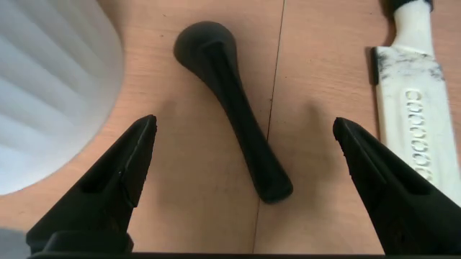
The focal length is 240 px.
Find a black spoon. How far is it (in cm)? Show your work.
Location: (230, 107)
Edges: (191, 25), (291, 192)
Apparent span = √((291 − 191)² + (192 − 25)²) = 195 px
Real span ≈ 13.5 cm
Depth = focal length × real span / apparent span = 240 × 13.5 / 195 = 16.6 cm
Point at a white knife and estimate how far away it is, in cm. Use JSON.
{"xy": [410, 101], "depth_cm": 16.2}
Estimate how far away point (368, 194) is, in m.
0.096
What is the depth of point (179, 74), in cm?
17.6
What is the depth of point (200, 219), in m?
0.147
